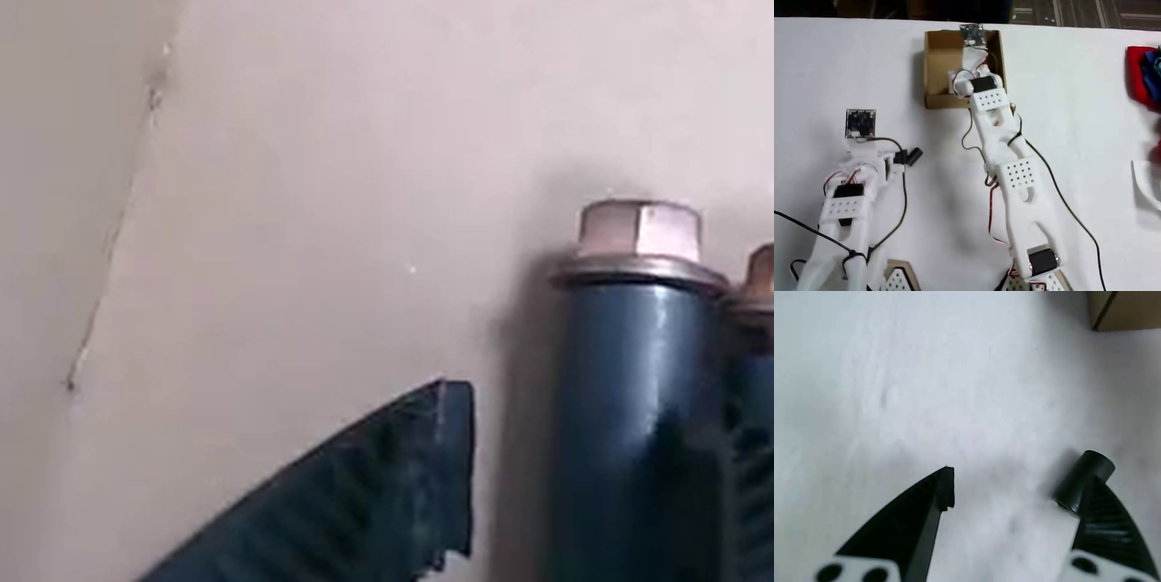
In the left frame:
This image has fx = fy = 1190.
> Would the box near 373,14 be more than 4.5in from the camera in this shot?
yes
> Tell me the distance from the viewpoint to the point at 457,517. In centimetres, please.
12.9
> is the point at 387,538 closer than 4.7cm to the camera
no
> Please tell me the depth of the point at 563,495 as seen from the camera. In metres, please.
0.131
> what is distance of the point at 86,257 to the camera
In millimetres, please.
160
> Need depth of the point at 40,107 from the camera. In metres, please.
0.146
